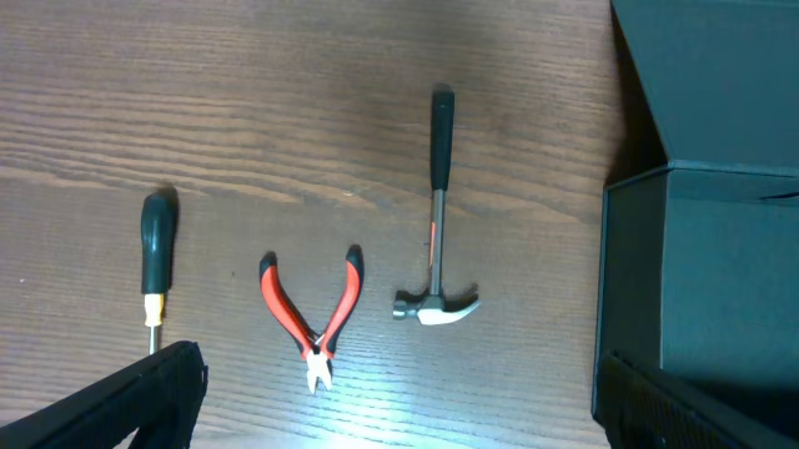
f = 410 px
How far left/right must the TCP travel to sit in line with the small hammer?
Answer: Right 0.7 in
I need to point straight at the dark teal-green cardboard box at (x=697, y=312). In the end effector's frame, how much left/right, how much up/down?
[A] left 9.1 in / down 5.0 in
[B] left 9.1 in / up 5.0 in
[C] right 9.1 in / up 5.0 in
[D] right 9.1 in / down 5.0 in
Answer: [D]
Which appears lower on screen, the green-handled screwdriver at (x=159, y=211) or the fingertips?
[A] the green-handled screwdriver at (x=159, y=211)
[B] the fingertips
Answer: [B]
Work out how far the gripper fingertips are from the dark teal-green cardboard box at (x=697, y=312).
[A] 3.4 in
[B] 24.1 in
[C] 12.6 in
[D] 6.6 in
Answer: [C]
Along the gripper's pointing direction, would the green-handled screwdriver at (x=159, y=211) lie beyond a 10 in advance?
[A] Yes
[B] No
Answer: [B]
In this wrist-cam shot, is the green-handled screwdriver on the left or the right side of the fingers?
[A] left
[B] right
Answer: [A]
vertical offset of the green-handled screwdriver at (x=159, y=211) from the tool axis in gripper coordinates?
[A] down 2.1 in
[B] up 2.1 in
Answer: [A]
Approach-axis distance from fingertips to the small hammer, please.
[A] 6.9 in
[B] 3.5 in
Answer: [A]
